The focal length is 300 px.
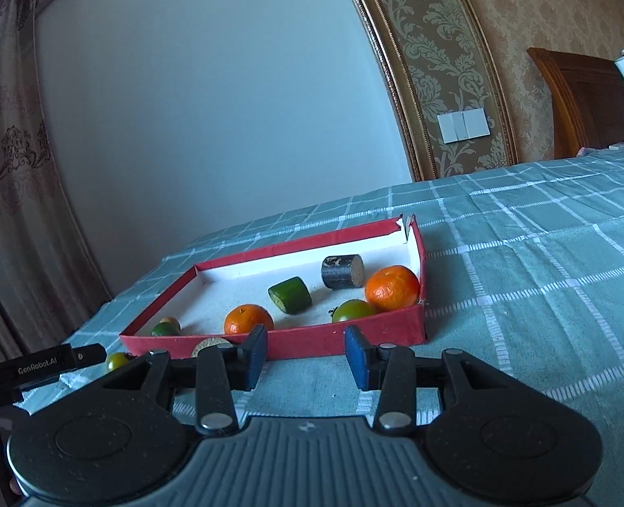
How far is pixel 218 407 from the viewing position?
0.059m

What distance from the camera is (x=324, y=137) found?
88.5cm

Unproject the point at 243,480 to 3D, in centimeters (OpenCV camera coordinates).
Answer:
(-1.1, 3.7, 3.9)

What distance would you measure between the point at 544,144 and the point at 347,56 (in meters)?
0.786

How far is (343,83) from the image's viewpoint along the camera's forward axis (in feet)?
2.698

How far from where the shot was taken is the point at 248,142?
897 mm

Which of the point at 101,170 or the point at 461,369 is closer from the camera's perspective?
the point at 461,369

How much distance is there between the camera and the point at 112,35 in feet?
2.440

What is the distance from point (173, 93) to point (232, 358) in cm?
103.9

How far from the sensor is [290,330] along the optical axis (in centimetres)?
21.4

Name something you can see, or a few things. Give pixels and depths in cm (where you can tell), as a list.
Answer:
- dark cylinder (341, 271): 29.2 cm
- red shallow box (338, 337)
- green tomato (352, 310): 21.8 cm

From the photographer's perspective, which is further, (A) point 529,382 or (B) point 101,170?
(B) point 101,170

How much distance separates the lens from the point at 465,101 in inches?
30.26

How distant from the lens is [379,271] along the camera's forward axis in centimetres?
24.8

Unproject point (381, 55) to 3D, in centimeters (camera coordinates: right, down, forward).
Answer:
(20.1, -56.8, 72.2)

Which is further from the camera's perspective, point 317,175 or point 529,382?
point 317,175

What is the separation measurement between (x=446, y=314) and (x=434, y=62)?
0.846m

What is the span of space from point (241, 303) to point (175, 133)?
79.9 centimetres
